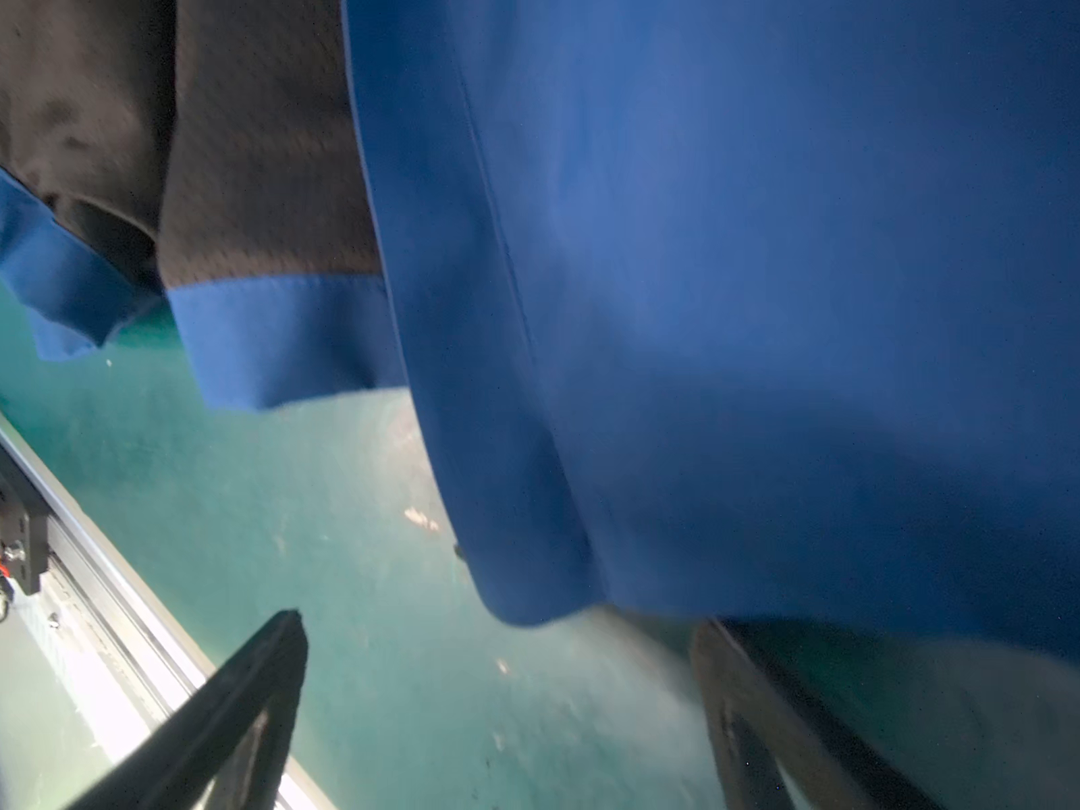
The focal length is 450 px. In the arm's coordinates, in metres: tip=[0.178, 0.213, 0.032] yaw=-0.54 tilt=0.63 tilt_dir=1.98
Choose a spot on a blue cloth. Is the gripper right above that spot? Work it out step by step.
Blue cloth: at (757, 237)
Going straight down, the gripper lands at: (512, 595)
Error right in the image ≈ 0.045 m
Error up in the image ≈ 0.073 m
Image right, in the arm's axes = (cos(yaw), sin(yaw)) = (cos(-0.54), sin(-0.54)) = (0.858, -0.514)
Image up, in the arm's axes = (-sin(yaw), cos(yaw)) = (0.514, 0.858)
Move = error right × image right + error up × image up = 0.045 × (0.858, -0.514) + 0.073 × (0.514, 0.858) = (0.076, 0.040) m
New position = tip + move = (0.178, 0.213) + (0.076, 0.040) = (0.254, 0.253) m
Distance to move = √(0.076² + 0.040²) = 0.086 m
Lined up (within 0.02 m)? 0.086 ≥ 0.02, so no
